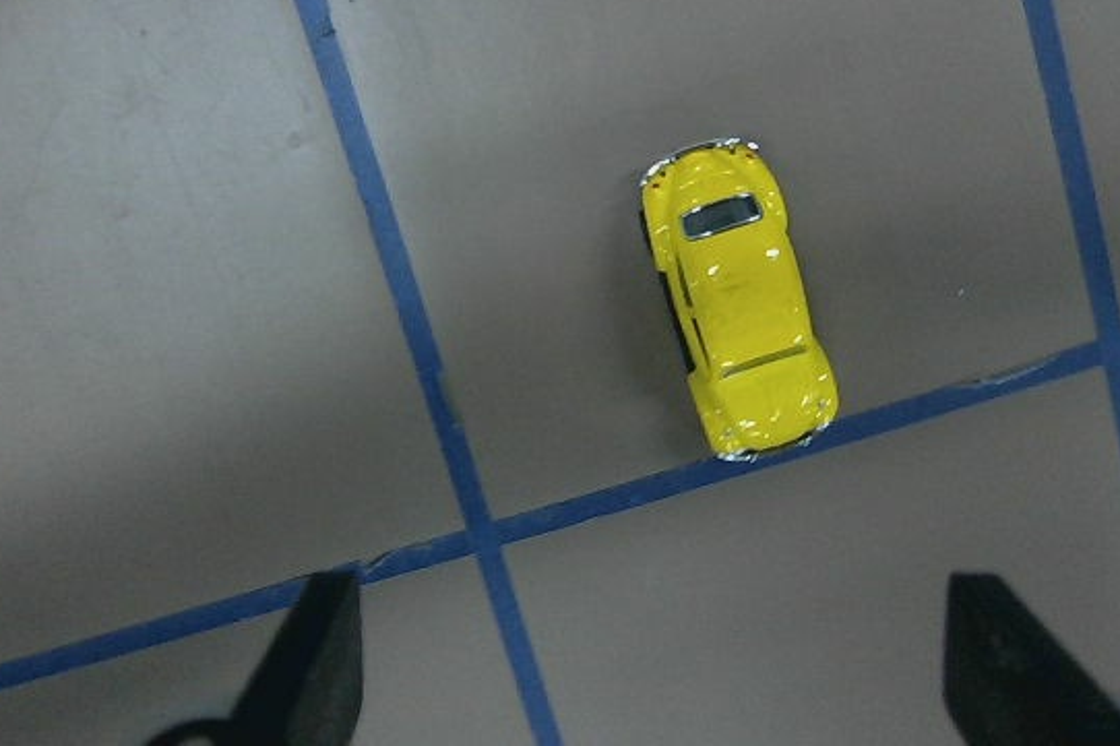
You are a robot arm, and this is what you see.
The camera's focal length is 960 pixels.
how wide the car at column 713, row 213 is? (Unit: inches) 1.8 in
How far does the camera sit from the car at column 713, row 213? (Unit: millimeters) 315 mm
